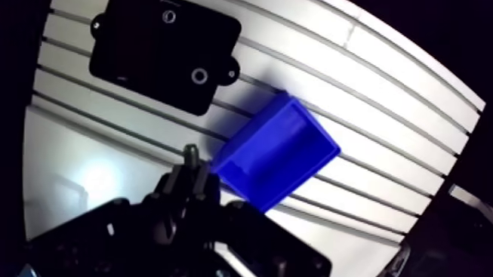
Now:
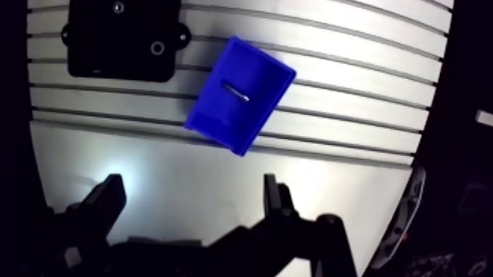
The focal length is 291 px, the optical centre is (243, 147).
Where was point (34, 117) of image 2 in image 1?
[32, 102]
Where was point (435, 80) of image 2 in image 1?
[446, 173]
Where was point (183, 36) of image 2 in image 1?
[231, 73]
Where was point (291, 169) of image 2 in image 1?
[294, 228]
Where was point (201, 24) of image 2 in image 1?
[253, 65]
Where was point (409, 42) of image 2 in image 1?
[436, 135]
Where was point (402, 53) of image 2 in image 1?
[427, 144]
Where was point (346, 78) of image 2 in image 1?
[372, 157]
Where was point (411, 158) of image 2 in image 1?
[401, 237]
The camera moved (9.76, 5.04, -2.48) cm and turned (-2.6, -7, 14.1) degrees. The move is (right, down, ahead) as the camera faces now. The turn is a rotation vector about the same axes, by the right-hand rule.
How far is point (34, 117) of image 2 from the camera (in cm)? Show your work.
In image 1: (32, 102)
Lens distortion: too large to triangulate
Estimated depth ≈ 49.0 cm
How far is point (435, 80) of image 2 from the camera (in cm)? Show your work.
In image 1: (446, 173)
Lens distortion: too large to triangulate
Estimated depth ≈ 44.6 cm
